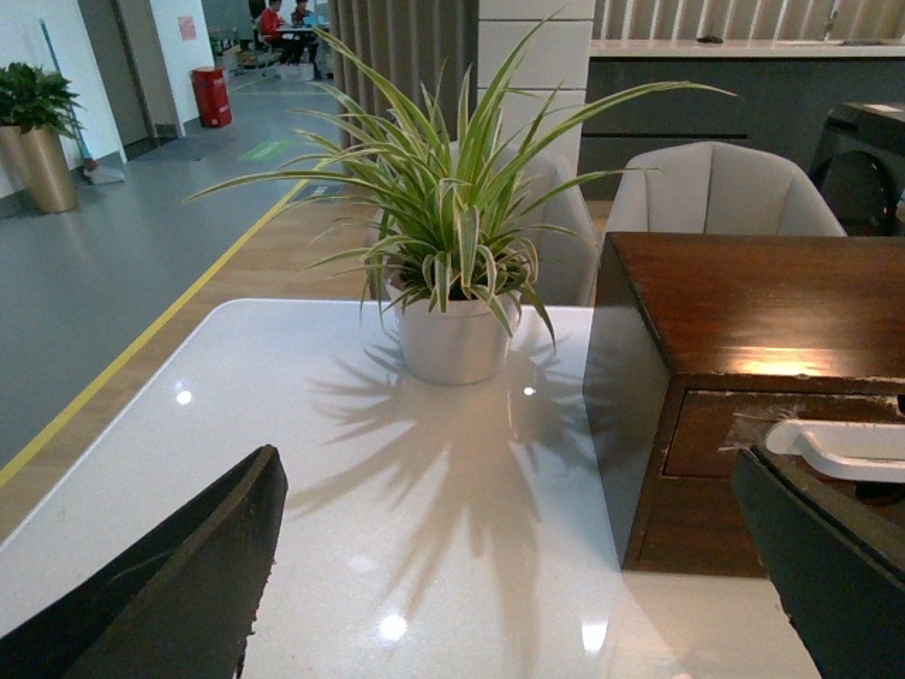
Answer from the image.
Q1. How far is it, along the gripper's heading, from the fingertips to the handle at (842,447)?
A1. 20.6 centimeters.

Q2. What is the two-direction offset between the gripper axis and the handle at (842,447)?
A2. Right 24.6 centimeters, then down 17.0 centimeters.

